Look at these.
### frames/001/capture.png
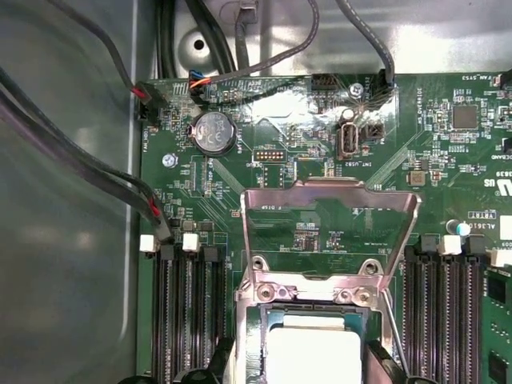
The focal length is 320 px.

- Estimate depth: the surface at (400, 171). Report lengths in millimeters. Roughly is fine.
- roughly 150 mm
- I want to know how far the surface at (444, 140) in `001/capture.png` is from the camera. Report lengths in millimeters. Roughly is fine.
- roughly 149 mm
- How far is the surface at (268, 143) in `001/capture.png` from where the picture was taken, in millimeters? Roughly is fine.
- roughly 154 mm
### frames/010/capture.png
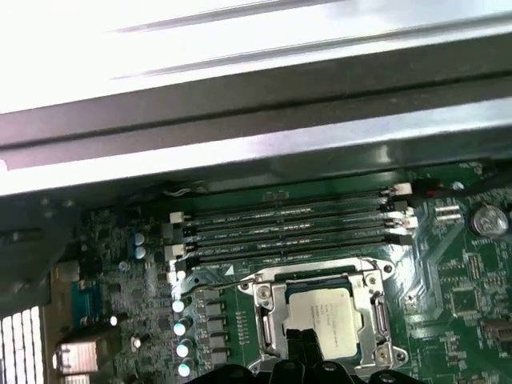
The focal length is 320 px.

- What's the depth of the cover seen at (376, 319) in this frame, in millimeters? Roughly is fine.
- roughly 180 mm
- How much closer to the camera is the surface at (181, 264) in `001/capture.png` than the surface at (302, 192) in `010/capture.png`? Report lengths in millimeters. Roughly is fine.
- 48 mm
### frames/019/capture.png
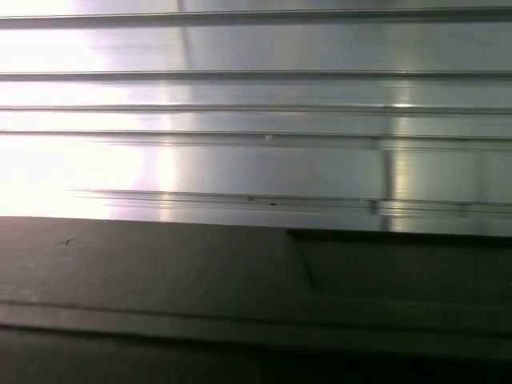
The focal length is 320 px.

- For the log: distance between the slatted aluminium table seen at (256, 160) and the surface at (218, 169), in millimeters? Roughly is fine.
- roughly 27 mm
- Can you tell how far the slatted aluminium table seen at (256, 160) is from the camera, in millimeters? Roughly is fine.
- roughly 217 mm
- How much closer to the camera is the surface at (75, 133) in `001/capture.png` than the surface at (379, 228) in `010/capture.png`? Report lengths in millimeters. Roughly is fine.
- 73 mm
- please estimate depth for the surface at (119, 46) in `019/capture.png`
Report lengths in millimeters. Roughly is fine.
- roughly 198 mm
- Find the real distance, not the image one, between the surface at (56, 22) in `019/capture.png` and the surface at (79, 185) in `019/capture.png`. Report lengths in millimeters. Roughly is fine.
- roughly 108 mm
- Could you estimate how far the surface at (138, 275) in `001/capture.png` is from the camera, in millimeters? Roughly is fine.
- roughly 157 mm
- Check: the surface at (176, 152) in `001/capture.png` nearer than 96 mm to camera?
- nope
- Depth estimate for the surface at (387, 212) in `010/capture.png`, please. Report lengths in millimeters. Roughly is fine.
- roughly 188 mm
